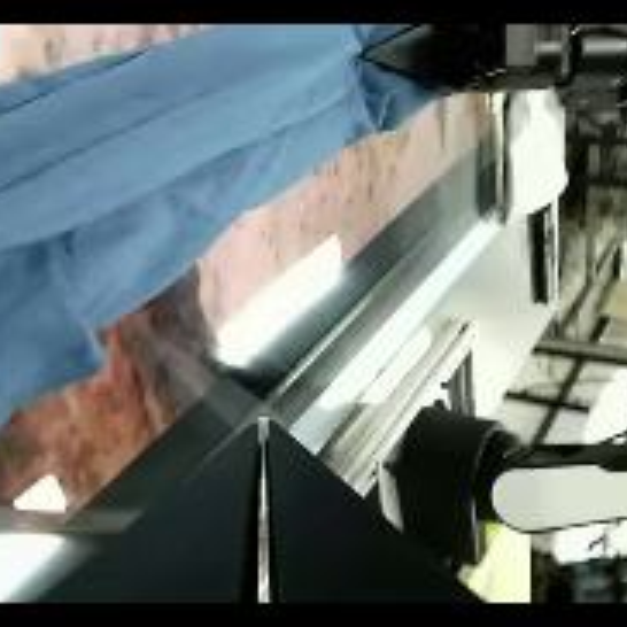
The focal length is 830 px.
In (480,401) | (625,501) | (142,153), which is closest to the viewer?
(142,153)

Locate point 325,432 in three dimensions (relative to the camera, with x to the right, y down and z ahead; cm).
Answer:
(1.0, 9.5, 66.2)

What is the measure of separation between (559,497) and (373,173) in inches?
11.86

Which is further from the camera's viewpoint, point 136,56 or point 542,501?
point 542,501

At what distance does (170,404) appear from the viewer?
1.672 feet

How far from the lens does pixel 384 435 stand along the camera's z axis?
28.80 inches

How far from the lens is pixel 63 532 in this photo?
447 mm

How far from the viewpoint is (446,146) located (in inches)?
31.05

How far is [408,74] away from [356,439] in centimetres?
31.1

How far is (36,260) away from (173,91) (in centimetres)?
11.3

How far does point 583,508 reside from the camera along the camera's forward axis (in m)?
0.672

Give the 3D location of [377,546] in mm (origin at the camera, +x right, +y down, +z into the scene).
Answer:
(10, 37, 131)

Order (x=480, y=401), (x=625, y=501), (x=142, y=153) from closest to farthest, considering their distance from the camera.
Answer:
1. (x=142, y=153)
2. (x=625, y=501)
3. (x=480, y=401)

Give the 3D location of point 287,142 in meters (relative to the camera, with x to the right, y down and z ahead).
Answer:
(-0.016, -0.106, 0.517)

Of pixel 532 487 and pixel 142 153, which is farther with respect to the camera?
pixel 532 487

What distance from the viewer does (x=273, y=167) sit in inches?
20.03

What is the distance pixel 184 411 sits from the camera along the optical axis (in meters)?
0.523

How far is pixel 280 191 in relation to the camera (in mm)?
547

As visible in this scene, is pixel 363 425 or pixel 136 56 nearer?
pixel 136 56

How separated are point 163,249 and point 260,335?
0.541 ft

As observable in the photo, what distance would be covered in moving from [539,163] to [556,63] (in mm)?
397

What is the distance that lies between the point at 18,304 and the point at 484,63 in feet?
1.136

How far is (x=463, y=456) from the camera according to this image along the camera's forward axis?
2.344 feet
